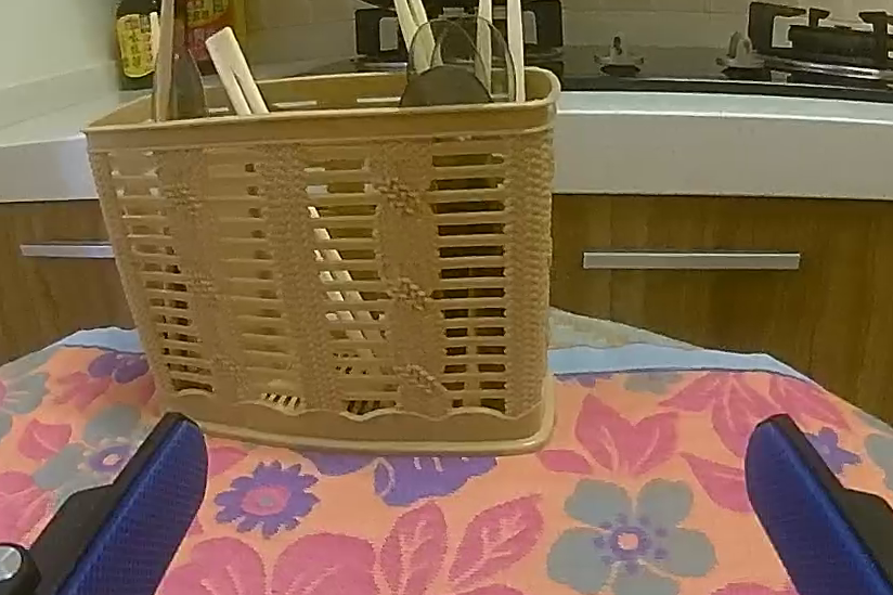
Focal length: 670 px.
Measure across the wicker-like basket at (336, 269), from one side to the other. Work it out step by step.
True size ~ 16.3 cm
Edges: (321, 77), (333, 447)
Size in pixels = sqrt((333 - 321)**2 + (447 - 77)**2) = 370 px
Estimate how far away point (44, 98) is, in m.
0.662
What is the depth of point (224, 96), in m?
0.291
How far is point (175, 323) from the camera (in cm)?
26.4
